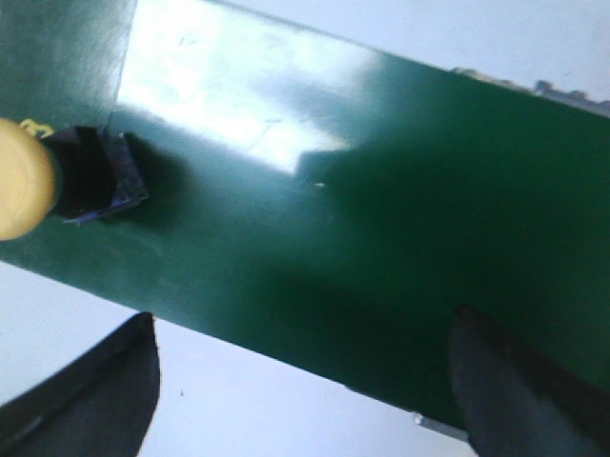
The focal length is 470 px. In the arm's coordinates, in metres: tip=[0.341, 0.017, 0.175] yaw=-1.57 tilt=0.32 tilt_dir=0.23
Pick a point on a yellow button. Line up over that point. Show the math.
Yellow button: at (26, 166)
Going straight down, the gripper lands at: (328, 278)
Error right in the image ≈ -0.084 m
Error up in the image ≈ 0.048 m
Image right, in the arm's axes = (cos(yaw), sin(yaw)) = (cos(-1.57), sin(-1.57)) = (0.001, -1.000)
Image up, in the arm's axes = (-sin(yaw), cos(yaw)) = (1.000, 0.001)
Move = error right × image right + error up × image up = -0.084 × (0.001, -1.000) + 0.048 × (1.000, 0.001) = (0.048, 0.084) m
New position = tip + move = (0.341, 0.017) + (0.048, 0.084) = (0.389, 0.101) m
Length of the move = √(0.048² + 0.084²) = 0.097 m
Lined up already (within 0.02 m)? 0.097 ≥ 0.02, so no
